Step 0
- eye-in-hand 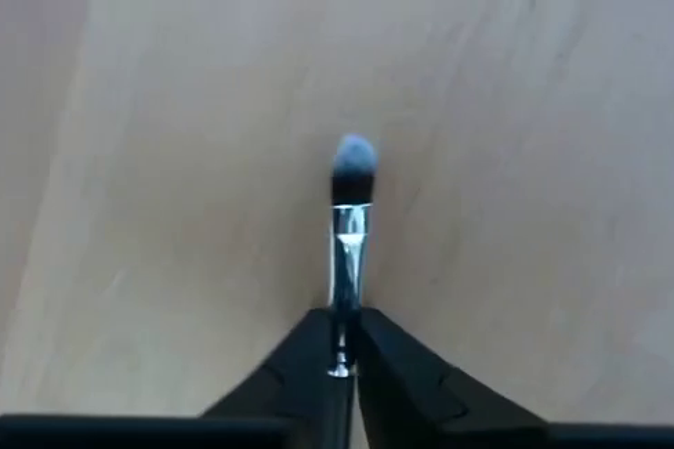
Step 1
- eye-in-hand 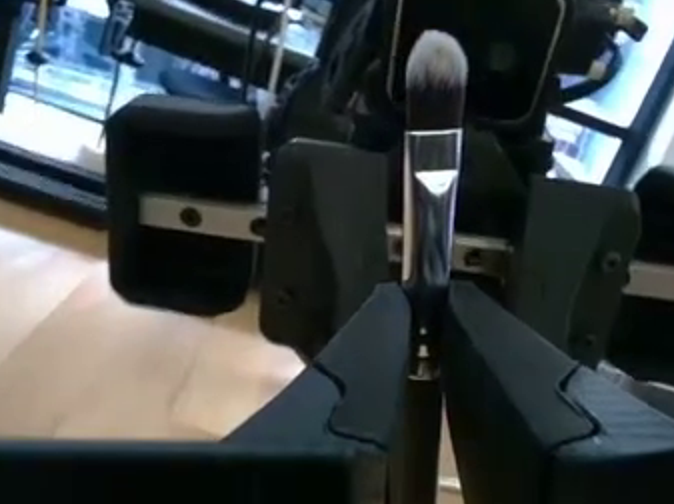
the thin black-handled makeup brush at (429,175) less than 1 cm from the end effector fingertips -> Nope.
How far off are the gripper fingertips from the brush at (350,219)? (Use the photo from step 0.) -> 3.3 cm.
